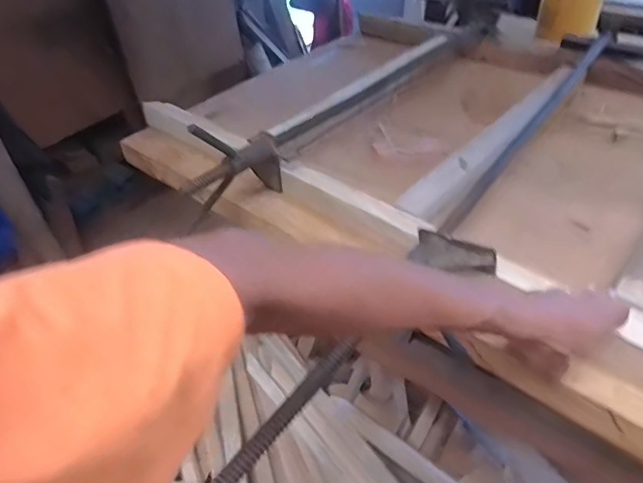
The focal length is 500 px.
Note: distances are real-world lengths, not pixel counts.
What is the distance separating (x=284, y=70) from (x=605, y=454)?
4.392 ft

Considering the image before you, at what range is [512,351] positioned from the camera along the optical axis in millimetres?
543

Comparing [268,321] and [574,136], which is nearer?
[268,321]

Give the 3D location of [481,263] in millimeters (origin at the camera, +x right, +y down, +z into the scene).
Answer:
(184, 25, 572)

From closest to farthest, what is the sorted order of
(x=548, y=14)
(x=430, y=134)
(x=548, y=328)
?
(x=548, y=328) < (x=430, y=134) < (x=548, y=14)

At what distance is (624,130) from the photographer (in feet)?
2.908

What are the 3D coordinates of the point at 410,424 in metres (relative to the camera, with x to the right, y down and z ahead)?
(0.274, 0.566, 1.537)

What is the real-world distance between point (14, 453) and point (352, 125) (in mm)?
870

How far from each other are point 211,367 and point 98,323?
6.4 cm

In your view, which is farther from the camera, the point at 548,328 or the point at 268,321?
the point at 548,328

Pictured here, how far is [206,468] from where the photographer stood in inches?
57.12

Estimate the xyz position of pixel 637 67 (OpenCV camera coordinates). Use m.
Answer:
(0.663, -0.366, 1.047)

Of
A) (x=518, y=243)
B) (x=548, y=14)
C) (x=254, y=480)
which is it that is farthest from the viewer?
(x=548, y=14)

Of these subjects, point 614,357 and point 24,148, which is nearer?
point 614,357

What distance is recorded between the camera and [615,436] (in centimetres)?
50.3

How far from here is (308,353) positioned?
64.34 inches

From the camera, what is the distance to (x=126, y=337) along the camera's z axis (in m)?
0.193

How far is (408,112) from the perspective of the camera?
99.2 cm

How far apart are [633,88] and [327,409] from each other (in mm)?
1099

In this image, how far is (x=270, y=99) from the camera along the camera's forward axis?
46.84 inches

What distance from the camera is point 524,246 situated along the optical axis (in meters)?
0.695

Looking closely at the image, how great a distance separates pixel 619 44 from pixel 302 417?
1.213m

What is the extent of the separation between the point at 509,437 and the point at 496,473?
0.506 ft
